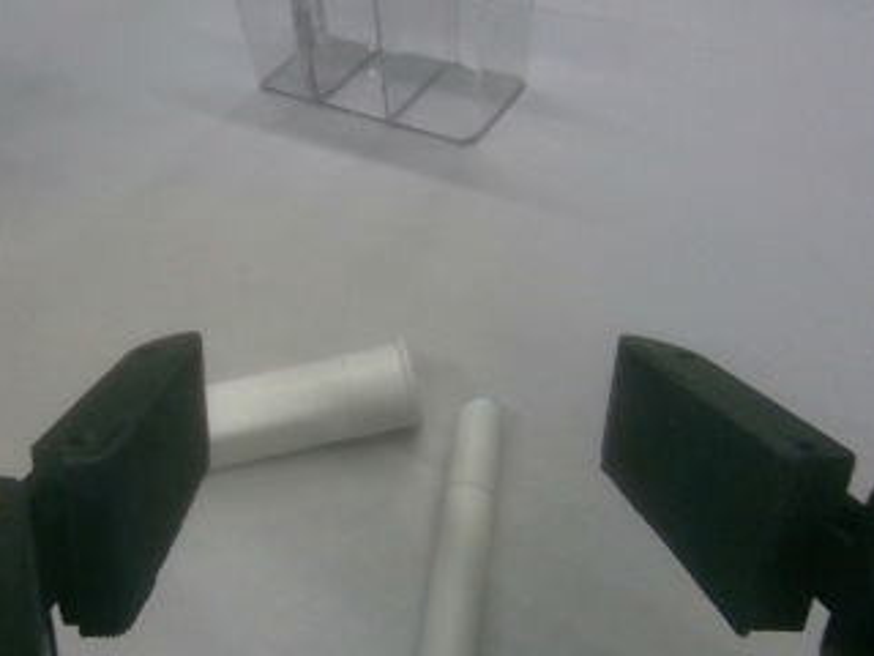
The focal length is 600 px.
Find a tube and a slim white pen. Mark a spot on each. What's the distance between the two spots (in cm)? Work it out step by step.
Tube: pixel (309, 403), depth ~ 16.2 cm
Slim white pen: pixel (462, 520), depth ~ 15.2 cm
Gap in the image plane ~ 4.9 cm
Depth gap = 16.2 - 15.2 = 1.0 cm
Total distance = sqrt(gap in the image plane**2 + depth gap**2) = sqrt(4.9**2 + 1.0**2) = 5.0 cm
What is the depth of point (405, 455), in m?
0.17
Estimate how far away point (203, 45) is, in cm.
35.2
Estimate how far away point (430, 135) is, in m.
0.27
